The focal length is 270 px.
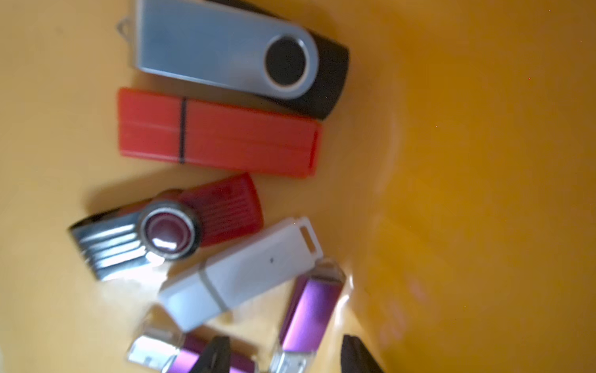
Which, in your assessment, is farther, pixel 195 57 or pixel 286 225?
pixel 286 225

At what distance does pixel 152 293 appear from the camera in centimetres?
9.1

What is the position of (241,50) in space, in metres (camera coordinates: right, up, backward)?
(-0.015, 0.032, -0.068)

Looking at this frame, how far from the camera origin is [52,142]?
0.073 m

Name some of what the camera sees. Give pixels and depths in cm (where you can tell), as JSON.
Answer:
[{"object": "storage box", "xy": [516, 169]}, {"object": "purple drive", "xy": [183, 359], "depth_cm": 9.2}]

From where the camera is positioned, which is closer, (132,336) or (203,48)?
(203,48)

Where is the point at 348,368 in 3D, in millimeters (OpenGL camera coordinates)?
(15, -50, -77)

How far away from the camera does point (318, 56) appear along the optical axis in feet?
0.240

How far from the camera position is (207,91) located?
7.6cm

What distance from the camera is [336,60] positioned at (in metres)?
0.073

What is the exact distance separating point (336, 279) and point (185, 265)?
54 mm

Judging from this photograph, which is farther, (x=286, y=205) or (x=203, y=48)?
(x=286, y=205)

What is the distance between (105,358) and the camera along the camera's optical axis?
96 millimetres

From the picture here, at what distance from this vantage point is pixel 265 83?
0.071 metres

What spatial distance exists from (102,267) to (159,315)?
2.9 cm

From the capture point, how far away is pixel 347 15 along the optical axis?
0.078m

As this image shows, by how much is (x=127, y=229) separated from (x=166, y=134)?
0.094 feet

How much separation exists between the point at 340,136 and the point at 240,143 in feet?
0.098
